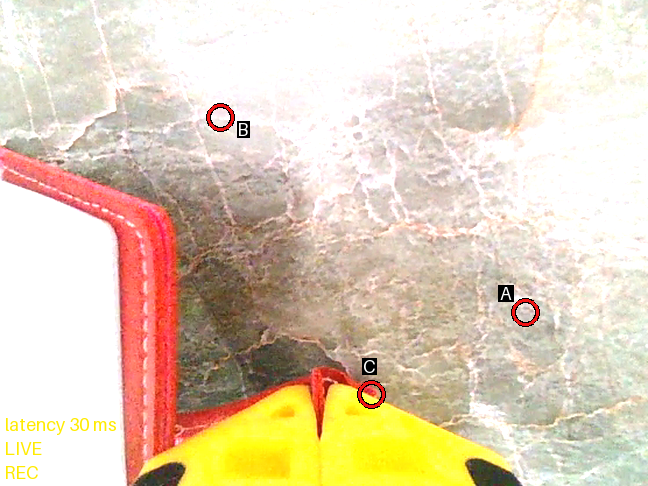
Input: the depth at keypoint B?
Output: 0.09 metres.
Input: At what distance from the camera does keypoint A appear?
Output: 0.08 metres.
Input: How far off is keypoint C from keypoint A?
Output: 0.03 metres.
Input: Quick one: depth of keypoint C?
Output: 0.09 metres.
